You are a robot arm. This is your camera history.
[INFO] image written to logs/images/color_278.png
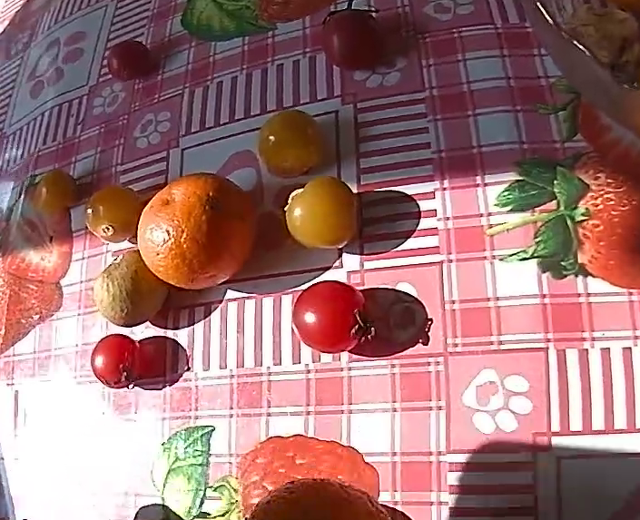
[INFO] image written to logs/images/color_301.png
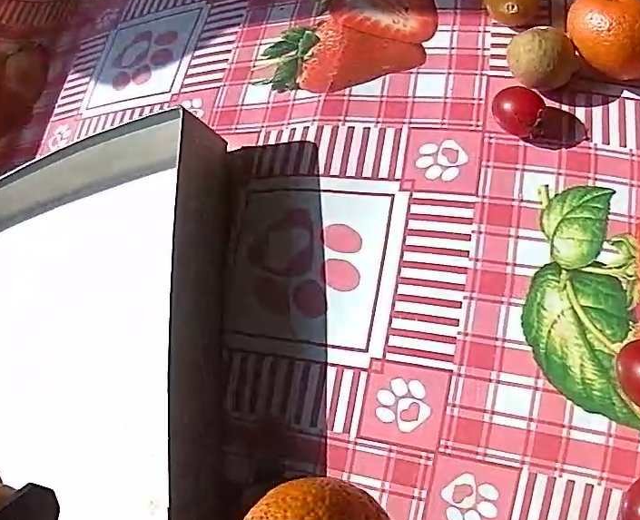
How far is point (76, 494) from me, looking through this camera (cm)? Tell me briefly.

22.6 centimetres.

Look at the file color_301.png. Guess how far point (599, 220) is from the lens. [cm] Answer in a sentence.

Its depth is about 18.2 centimetres.

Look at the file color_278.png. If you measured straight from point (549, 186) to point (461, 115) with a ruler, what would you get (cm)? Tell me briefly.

Close to 3.9 centimetres.

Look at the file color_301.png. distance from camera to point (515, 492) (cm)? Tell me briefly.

Estimated at 16.4 centimetres.

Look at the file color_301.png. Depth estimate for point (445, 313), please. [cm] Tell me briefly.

Close to 19.3 centimetres.

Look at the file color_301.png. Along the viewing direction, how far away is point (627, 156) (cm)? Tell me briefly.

Depth: 18.6 centimetres.

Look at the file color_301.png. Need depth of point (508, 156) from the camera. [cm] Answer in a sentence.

It's 20.3 centimetres away.

